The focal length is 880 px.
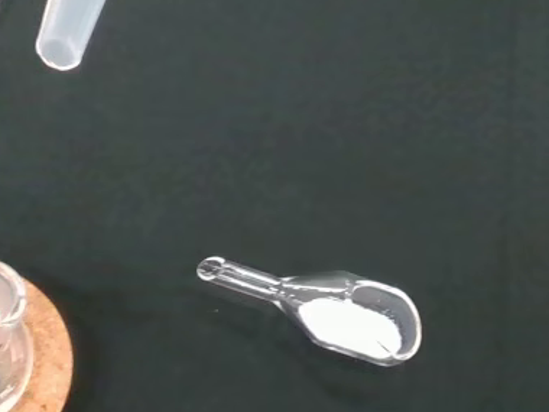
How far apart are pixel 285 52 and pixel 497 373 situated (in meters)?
0.198

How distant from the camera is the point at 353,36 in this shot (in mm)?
493

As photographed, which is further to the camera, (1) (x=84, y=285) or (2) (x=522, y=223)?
(2) (x=522, y=223)

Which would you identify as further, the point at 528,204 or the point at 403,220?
the point at 528,204

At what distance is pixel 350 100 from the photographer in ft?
1.550

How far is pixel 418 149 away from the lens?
475mm

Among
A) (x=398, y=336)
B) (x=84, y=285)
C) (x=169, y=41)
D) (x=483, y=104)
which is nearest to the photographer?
(x=84, y=285)

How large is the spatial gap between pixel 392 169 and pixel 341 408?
0.438ft

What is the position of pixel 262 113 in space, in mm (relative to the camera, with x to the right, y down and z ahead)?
(-6, -47, 447)

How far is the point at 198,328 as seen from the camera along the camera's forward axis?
0.384 meters

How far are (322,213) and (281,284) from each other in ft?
0.190

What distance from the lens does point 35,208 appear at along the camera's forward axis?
1.248 ft

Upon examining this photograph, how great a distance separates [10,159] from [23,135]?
14 mm

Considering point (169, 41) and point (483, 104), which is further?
point (483, 104)

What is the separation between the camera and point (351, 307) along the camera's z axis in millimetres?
396

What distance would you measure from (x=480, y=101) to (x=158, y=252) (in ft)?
0.727

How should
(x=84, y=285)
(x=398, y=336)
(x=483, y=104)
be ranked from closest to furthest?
1. (x=84, y=285)
2. (x=398, y=336)
3. (x=483, y=104)

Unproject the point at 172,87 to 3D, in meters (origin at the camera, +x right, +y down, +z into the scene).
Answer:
(-0.050, -0.058, 0.433)

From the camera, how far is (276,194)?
0.429m

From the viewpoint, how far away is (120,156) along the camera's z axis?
40.6 cm

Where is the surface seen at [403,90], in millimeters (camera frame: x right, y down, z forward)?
(72, -64, 490)

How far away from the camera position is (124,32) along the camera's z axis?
0.437m

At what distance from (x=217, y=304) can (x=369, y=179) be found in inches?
4.42
